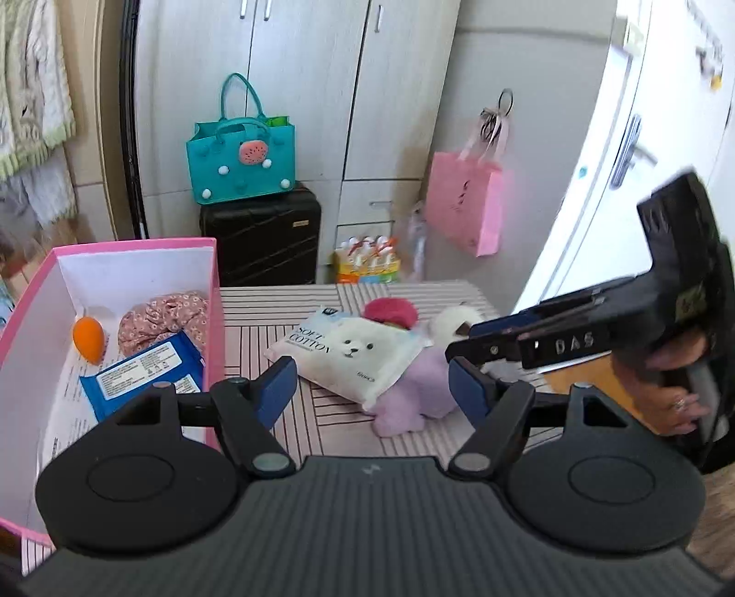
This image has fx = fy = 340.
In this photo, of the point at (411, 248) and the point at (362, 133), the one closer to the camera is the point at (362, 133).
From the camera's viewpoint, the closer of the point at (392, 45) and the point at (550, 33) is the point at (550, 33).
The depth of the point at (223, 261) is 917 millimetres.
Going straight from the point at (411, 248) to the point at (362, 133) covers 482 millimetres.
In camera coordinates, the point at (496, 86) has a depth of 885 millimetres.
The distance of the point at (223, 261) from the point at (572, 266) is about 1013 millimetres.
